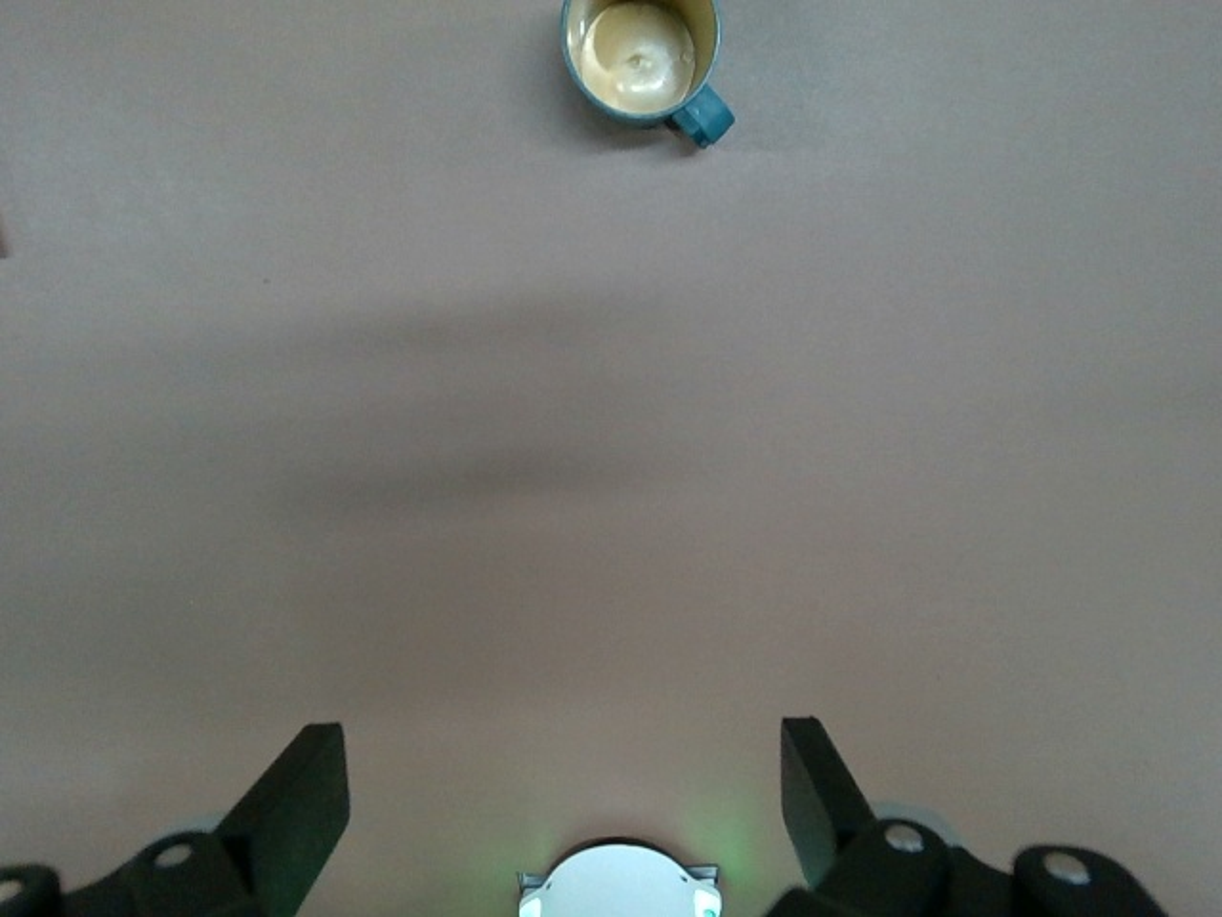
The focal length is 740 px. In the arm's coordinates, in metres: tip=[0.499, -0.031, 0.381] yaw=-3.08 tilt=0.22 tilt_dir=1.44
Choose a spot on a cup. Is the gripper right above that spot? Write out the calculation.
Cup: at (638, 56)
Spot straight below the gripper: (617, 371)
Offset right in the image ~ 0.014 m
Offset up in the image ~ 0.201 m
Image right, in the arm's axes = (cos(yaw), sin(yaw)) = (cos(-3.08), sin(-3.08)) = (-0.998, -0.062)
Image up, in the arm's axes = (-sin(yaw), cos(yaw)) = (0.062, -0.998)
Move = offset right * image right + offset up * image up = 0.014 * (-0.998, -0.062) + 0.201 * (0.062, -0.998) = (-0.002, -0.201) m
Target = tip + move = (0.499, -0.031) + (-0.002, -0.201) = (0.497, -0.232) m
Distance to move = sqrt((-0.002)**2 + (-0.201)**2) = 0.201 m
Lined up (within 0.02 m)? 0.201 >= 0.02, so no
